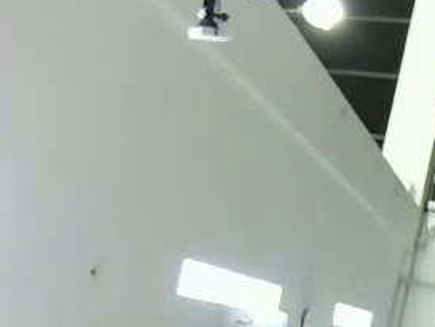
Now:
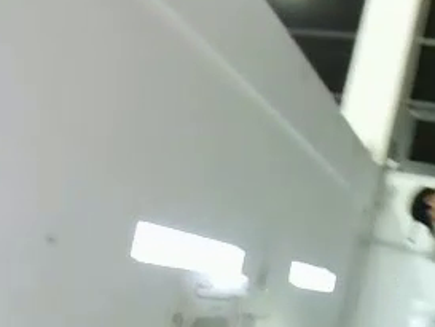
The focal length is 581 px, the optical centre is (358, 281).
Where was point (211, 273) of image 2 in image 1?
[250, 309]
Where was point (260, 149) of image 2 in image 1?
[301, 189]
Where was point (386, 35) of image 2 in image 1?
[425, 76]
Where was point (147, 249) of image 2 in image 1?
[188, 286]
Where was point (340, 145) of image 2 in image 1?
[380, 186]
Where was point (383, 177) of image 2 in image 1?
[424, 219]
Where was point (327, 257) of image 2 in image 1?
[369, 298]
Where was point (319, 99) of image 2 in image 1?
[357, 138]
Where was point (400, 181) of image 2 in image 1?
out of view
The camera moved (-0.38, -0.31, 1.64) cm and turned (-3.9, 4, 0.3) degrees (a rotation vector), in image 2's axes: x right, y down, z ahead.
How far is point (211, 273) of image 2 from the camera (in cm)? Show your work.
Same point in image 1: (250, 309)
Lens distortion: small
Without the rotation = (250, 309) rotated by (3.9, -4, -0.3) degrees = (208, 270)
Shift in x = 208 - 211 = -3 px, too small to triangulate
Estimated depth: about 317.4 cm
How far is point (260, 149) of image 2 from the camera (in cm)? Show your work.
Same point in image 1: (301, 189)
Lens distortion: small
Without the rotation = (301, 189) rotated by (3.9, -4, -0.3) degrees = (258, 147)
Shift in x = 258 - 260 = -2 px, too small to triangulate
Estimated depth: about 350.1 cm
